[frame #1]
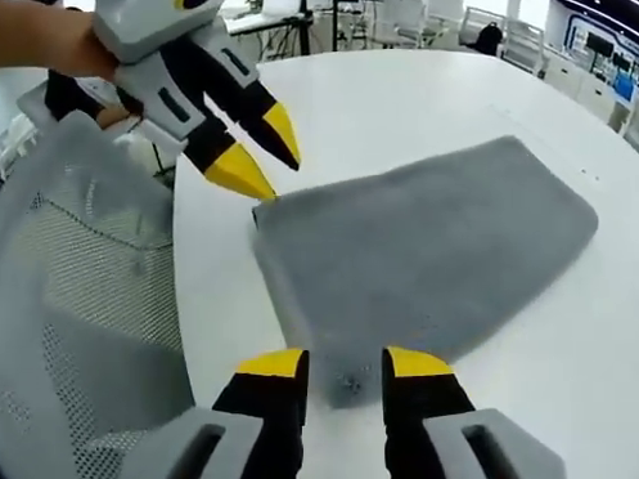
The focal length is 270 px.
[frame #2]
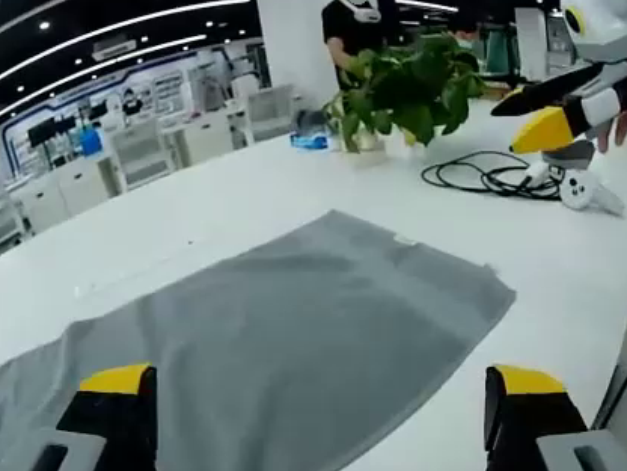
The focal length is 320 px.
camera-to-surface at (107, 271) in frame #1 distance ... 17.9 centimeters
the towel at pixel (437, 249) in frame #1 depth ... 22.5 centimeters
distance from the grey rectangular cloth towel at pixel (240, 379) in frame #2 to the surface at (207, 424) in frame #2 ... 5.8 centimeters
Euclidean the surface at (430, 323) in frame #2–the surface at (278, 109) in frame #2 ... 279.4 centimeters
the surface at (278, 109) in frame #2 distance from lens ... 276.5 centimeters
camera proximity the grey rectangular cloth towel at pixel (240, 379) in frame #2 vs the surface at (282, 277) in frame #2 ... the grey rectangular cloth towel at pixel (240, 379) in frame #2
